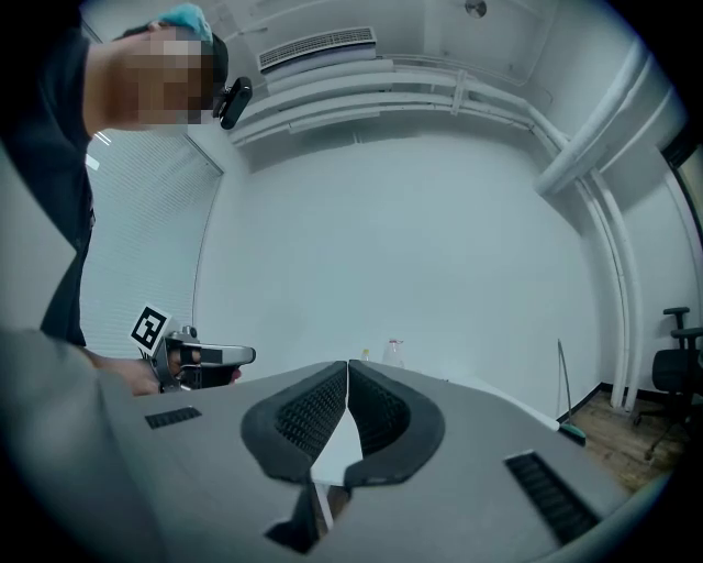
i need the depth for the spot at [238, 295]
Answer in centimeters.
110.2
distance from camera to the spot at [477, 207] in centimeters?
99.7
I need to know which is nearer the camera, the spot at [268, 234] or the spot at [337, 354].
spot at [337, 354]
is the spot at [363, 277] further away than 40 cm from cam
yes
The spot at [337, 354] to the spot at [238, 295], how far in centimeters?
84.7
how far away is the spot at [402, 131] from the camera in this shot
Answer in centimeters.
128.8
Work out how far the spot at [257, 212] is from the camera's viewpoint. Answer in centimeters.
127.7
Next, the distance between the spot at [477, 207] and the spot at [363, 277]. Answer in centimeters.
101.6
